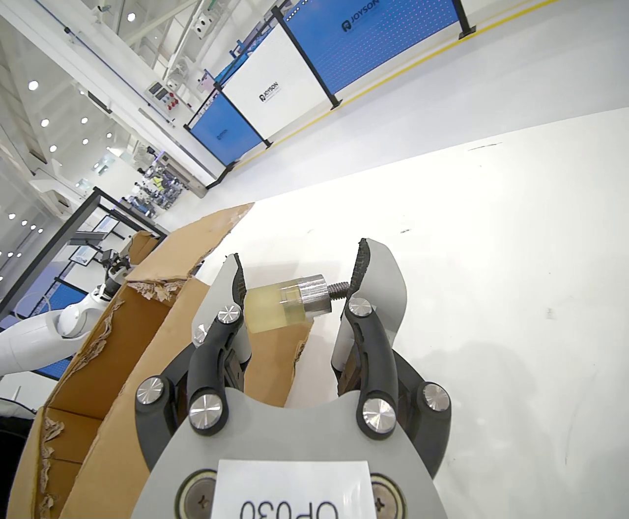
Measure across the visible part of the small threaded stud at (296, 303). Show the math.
Physical span ~ 2.3 cm
Opposite edges: (292, 280), (301, 323)
Apparent span = sqrt((301 - 292)**2 + (323 - 280)**2) = 44 px
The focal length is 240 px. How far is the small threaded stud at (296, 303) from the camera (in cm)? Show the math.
Depth = focal length * physical span / apparent span = 240 * 2.3 / 44 = 12.5 cm
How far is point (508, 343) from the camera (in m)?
0.166
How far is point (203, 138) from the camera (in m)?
4.033
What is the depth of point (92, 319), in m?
0.523
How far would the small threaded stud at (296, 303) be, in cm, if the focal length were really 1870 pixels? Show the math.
Depth = focal length * physical span / apparent span = 1870 * 2.3 / 44 = 97.8 cm
